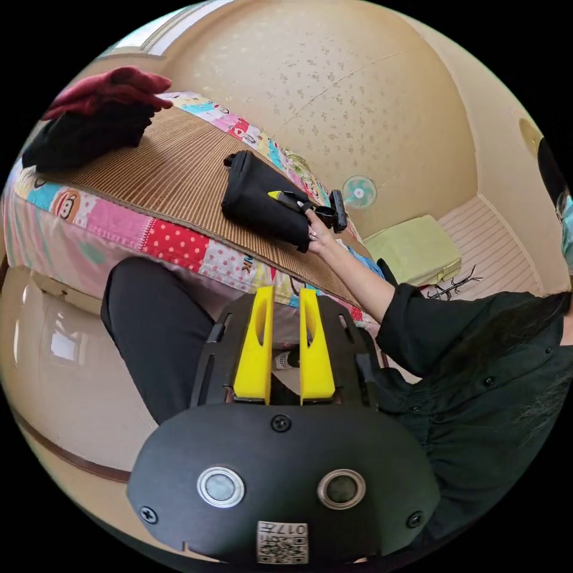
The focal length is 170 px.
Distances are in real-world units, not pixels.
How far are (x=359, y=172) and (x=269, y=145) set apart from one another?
46.11 inches

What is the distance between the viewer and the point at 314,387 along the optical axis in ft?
0.210

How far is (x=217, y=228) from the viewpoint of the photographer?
34.6 centimetres

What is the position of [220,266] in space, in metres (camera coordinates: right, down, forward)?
(-0.148, -0.058, 0.343)

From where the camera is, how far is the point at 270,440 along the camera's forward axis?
4.1 centimetres

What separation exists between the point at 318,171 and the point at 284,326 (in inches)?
73.63

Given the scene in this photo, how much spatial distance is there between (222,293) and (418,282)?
2.829 metres

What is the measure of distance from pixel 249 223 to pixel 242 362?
0.395 m

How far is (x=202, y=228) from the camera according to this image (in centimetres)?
31.2

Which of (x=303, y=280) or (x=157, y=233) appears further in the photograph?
(x=303, y=280)

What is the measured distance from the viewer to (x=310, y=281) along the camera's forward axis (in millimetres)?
522

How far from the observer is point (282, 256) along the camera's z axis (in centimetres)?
47.1

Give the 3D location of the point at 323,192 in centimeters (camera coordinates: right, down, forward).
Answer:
(36.1, -106.7, 158.1)

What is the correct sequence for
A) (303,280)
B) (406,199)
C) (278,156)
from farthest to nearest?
1. (406,199)
2. (278,156)
3. (303,280)

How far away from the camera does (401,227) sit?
7.694 ft

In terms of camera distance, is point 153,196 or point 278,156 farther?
point 278,156

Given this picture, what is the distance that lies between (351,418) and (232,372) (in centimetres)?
5.1

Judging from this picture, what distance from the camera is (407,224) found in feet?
7.521

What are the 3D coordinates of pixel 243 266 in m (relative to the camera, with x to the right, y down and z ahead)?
(-0.106, -0.062, 0.378)

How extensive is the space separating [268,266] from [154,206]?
29.9 centimetres

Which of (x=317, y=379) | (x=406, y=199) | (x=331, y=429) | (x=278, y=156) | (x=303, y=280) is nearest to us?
(x=331, y=429)

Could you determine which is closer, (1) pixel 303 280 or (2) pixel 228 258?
(2) pixel 228 258

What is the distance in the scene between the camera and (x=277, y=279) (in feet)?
1.439
